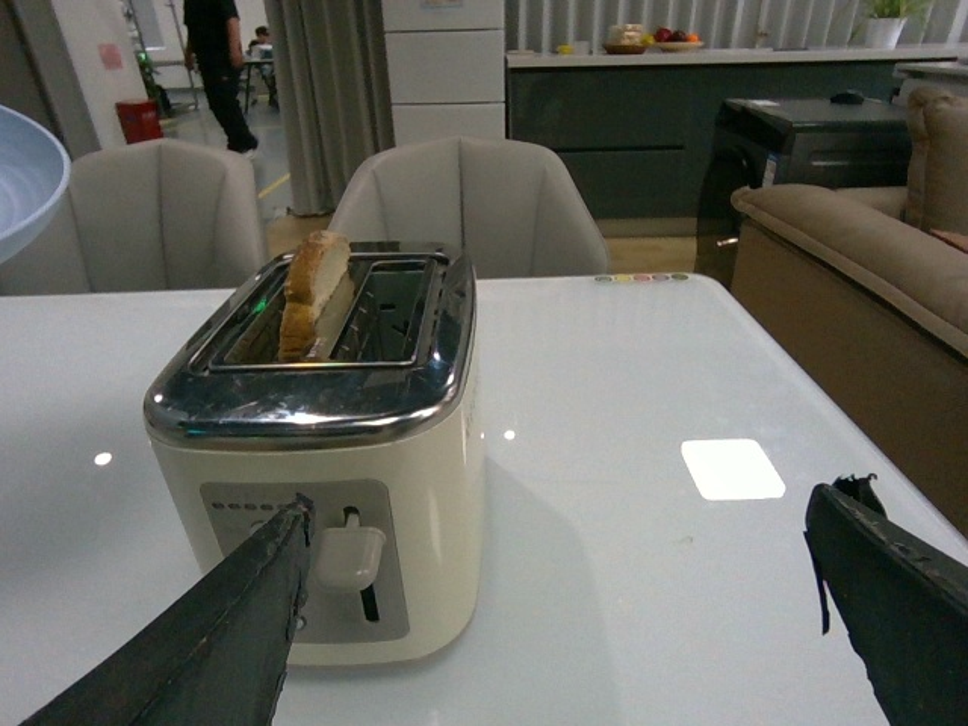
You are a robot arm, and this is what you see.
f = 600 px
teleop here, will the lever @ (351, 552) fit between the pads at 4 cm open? yep
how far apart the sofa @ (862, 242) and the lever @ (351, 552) 1.295 m
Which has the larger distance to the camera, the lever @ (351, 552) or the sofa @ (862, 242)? the sofa
